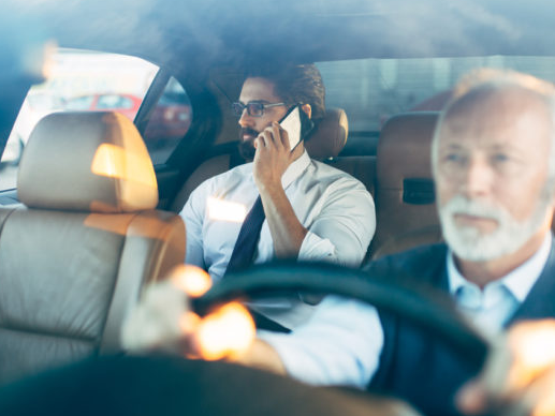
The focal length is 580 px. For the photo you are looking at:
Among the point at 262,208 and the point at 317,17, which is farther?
the point at 262,208

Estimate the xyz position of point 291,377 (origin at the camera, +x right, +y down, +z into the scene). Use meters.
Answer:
(0.02, 0.24, 0.80)

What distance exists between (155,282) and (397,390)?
2.59ft

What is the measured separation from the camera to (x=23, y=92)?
2.03 metres

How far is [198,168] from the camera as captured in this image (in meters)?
2.49

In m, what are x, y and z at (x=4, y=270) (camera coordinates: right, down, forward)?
(-0.78, 0.18, 1.70)

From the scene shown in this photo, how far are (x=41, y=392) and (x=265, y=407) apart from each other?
0.28 m

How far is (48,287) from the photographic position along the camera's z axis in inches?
64.2

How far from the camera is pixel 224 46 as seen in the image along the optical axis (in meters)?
1.61

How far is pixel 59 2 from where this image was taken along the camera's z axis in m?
1.35

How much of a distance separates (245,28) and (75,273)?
0.80 meters

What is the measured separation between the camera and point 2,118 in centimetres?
206

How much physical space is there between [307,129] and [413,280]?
1014 millimetres

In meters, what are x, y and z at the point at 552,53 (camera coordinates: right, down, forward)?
(0.45, -0.26, 0.95)

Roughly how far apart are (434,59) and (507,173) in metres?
0.36

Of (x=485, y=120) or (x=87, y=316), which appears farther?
(x=87, y=316)

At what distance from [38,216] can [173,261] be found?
44 centimetres

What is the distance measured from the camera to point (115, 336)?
152 centimetres

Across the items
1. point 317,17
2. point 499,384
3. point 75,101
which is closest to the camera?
point 499,384

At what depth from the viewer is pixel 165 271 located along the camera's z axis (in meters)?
1.57

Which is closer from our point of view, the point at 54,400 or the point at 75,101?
the point at 54,400

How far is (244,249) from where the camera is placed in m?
1.79

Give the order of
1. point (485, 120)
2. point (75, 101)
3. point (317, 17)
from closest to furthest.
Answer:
point (485, 120) → point (317, 17) → point (75, 101)
